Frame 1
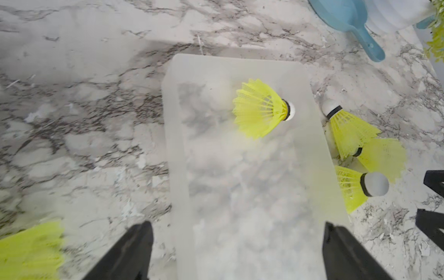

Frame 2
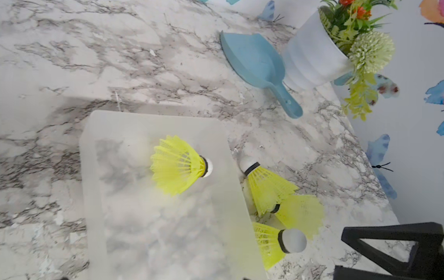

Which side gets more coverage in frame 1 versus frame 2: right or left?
Left.

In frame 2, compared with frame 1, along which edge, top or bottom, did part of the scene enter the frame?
Top.

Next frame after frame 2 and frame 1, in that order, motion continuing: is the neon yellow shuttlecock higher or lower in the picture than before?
Higher.

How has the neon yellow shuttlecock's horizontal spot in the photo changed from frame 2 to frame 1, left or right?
Right.

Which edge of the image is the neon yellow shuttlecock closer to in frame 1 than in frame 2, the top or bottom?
Top.

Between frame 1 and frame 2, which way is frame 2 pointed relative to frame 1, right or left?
Right.

